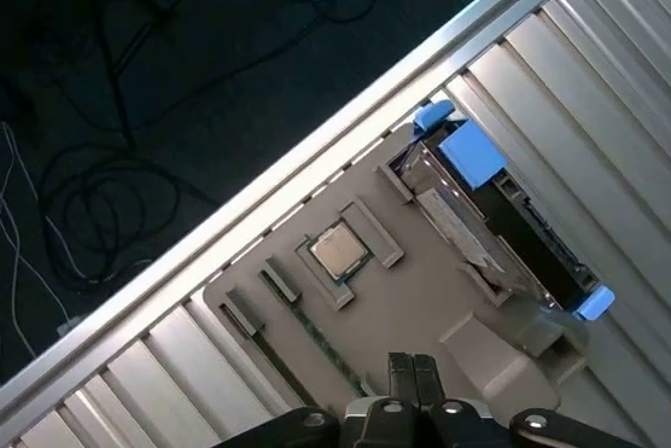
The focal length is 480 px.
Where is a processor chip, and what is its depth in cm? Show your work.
Position in the image: (339, 251)
Endpoints: (323, 232), (354, 269)
Span in the image = √((354 - 323)² + (269 - 232)²) = 48 px
Real span ≈ 3.5 cm
Distance from the camera = focal length · real span / span in the image = 480 · 3.5 / 48 = 35.0 cm
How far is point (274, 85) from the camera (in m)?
1.19
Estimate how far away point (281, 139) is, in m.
1.18
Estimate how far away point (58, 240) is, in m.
1.17
